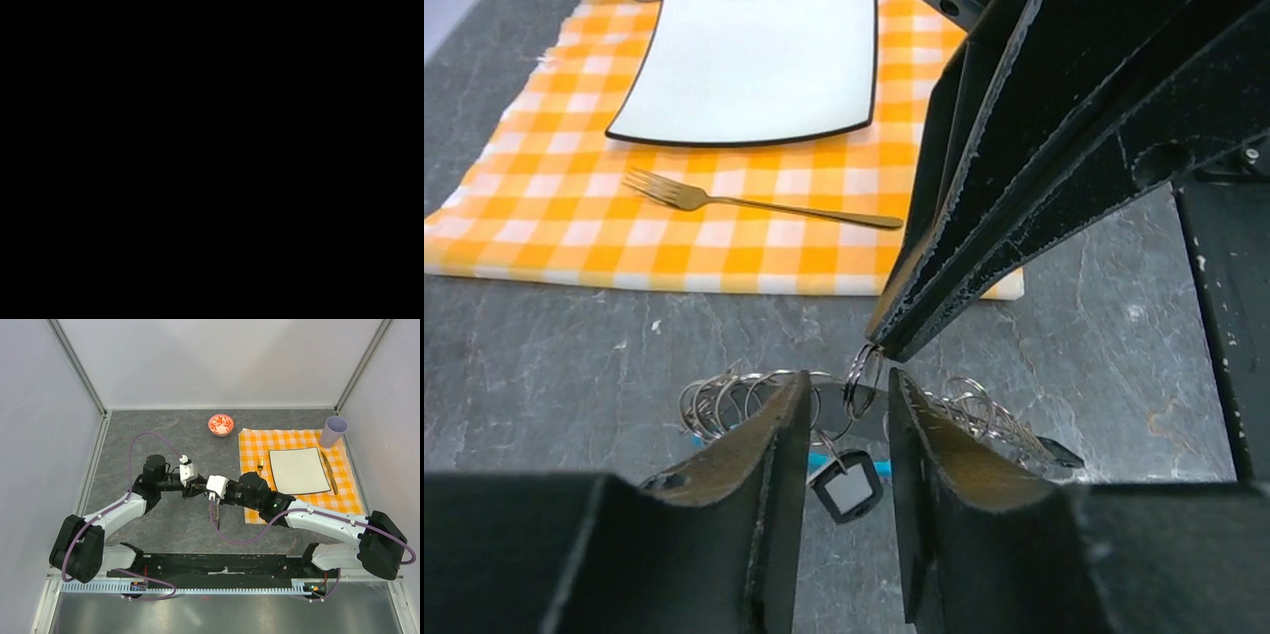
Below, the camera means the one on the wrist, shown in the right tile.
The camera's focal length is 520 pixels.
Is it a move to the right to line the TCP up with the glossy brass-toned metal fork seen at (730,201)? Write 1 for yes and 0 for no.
0
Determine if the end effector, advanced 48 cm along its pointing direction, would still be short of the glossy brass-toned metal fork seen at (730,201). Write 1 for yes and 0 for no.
0
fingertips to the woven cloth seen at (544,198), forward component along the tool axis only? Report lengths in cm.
Estimated 25.4 cm.
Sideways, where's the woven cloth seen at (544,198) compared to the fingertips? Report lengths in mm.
244 mm to the left to line up with the woven cloth seen at (544,198).
